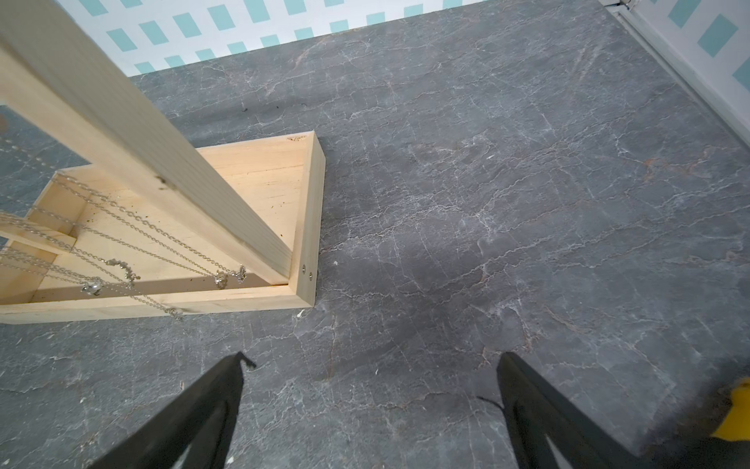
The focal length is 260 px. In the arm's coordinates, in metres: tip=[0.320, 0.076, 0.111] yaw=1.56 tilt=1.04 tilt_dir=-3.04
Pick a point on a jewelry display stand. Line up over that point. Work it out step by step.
Jewelry display stand: pixel (235, 197)
Spot straight below the gripper: (395, 391)
Offset right in the image ≈ -0.070 m
Offset up in the image ≈ 0.075 m
Image right, in the arm's axes = (cos(yaw), sin(yaw)) = (cos(1.56), sin(1.56)) = (0.011, 1.000)
Image up, in the arm's axes = (-sin(yaw), cos(yaw)) = (-1.000, 0.011)
Move = offset right × image right + offset up × image up = -0.070 × (0.011, 1.000) + 0.075 × (-1.000, 0.011) = (-0.076, -0.069) m
Target = tip + move = (0.320, 0.076) + (-0.076, -0.069) = (0.244, 0.007) m
Length of the move = √((-0.076)² + (-0.069)²) = 0.103 m
Already lined up (within 0.02 m)? 0.103 ≥ 0.02, so no
